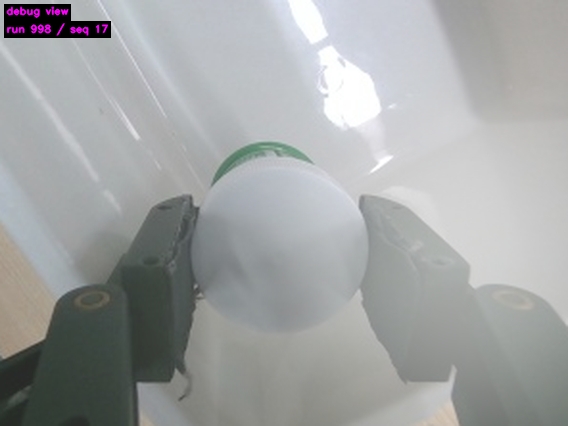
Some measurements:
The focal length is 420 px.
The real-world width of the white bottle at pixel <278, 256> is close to 1.5 inches.
